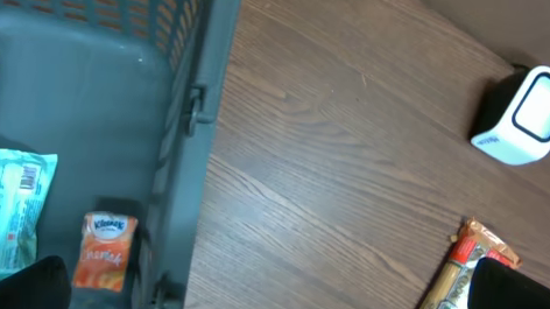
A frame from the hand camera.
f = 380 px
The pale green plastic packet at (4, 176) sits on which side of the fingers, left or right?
The answer is left.
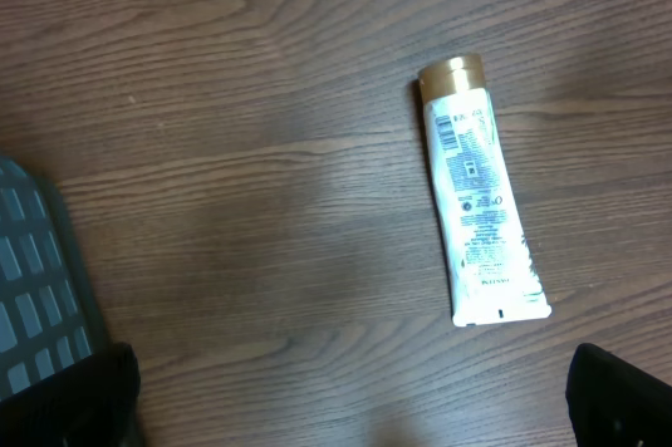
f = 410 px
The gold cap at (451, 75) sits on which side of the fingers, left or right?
The answer is right.
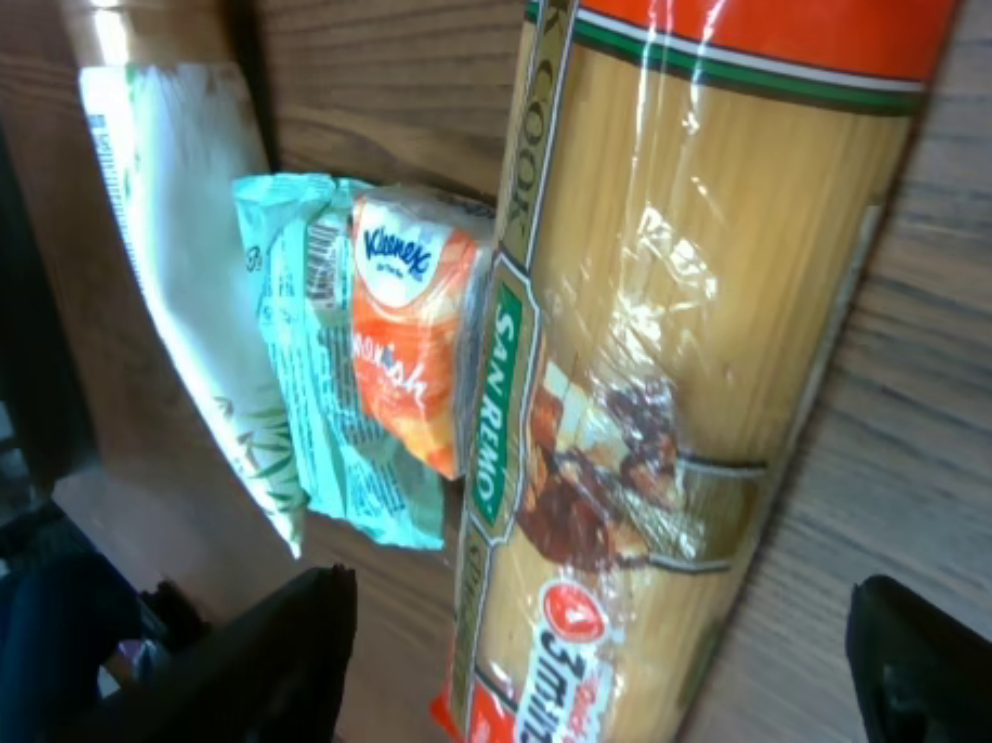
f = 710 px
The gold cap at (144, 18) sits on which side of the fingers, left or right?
The answer is left.
